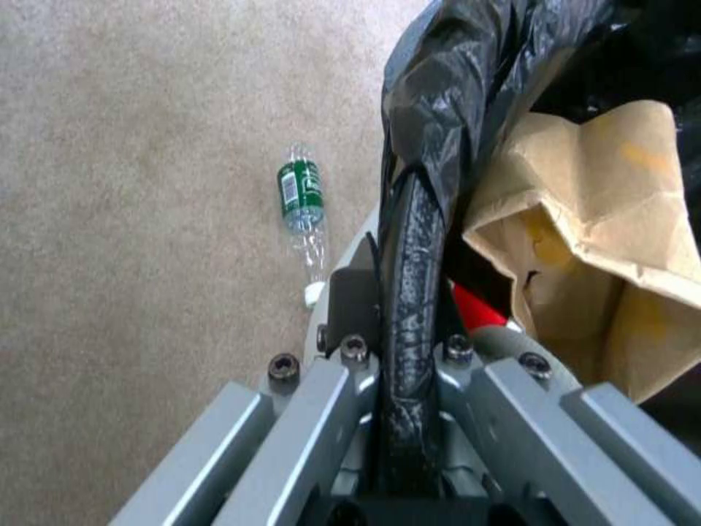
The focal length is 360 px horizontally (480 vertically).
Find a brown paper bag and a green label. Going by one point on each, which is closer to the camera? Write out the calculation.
Brown paper bag: pixel (577, 209), depth: about 12.7 cm
Green label: pixel (298, 177), depth: about 48.9 cm
Comparison: 12.7 < 48.9
Answer: brown paper bag
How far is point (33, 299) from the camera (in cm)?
36.9
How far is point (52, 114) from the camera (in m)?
0.437
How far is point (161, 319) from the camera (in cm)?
41.3
